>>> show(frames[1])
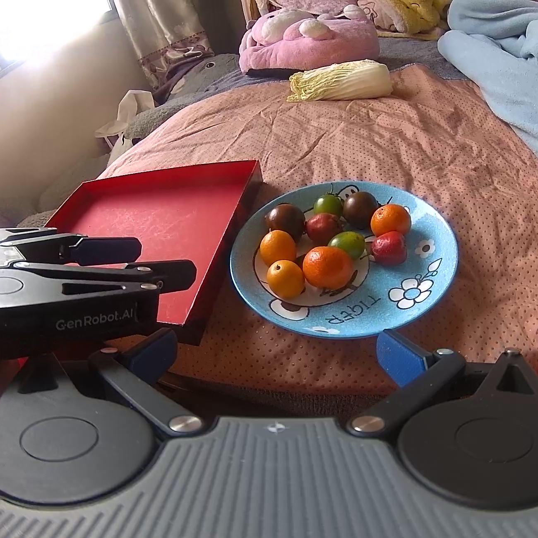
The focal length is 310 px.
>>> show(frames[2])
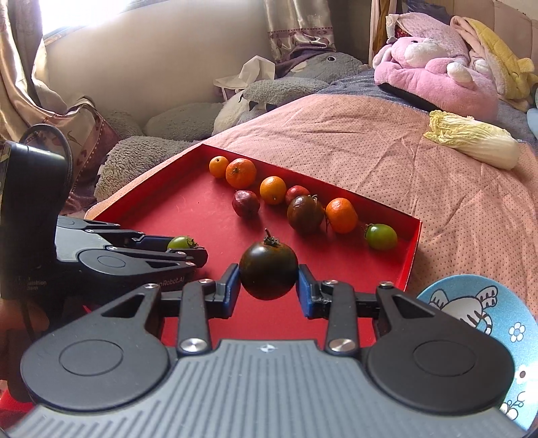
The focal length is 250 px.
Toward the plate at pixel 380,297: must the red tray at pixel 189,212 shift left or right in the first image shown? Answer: Right.
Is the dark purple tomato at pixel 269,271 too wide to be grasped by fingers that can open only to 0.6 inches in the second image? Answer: Yes.
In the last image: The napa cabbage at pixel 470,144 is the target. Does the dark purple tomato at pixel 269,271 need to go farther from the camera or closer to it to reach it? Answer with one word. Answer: Farther.
